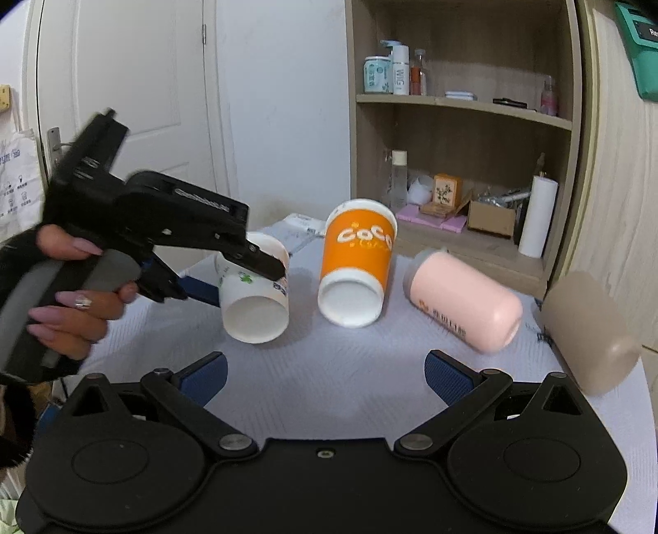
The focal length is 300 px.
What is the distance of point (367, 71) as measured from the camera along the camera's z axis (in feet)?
1.78

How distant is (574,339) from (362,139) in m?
0.61

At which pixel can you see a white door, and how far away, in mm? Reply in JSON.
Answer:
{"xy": [123, 102], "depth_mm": 797}

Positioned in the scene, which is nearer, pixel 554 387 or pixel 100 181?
pixel 554 387

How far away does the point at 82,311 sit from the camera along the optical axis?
137mm

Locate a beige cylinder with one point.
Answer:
[588, 333]

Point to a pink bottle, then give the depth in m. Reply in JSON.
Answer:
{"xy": [464, 299], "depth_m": 0.244}

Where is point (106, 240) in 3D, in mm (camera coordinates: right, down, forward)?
(-128, -26, 145)

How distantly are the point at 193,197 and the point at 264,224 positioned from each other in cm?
134.6

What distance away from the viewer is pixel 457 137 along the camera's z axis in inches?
28.67

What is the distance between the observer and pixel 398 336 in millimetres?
277

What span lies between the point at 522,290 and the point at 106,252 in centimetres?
66.2

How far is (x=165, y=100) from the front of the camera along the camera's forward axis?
37.29 inches

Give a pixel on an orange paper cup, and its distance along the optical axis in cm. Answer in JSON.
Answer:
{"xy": [355, 263], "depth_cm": 27.5}

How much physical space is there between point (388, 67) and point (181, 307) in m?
0.62

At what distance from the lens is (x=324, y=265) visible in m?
0.30

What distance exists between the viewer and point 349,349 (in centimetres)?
26.6

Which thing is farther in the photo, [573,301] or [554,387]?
[573,301]

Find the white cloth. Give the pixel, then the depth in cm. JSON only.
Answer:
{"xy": [329, 369], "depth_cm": 24.7}

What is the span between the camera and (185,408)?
0.219ft

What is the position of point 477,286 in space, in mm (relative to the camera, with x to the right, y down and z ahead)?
(132, 2, 243)

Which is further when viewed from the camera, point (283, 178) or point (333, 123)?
point (283, 178)
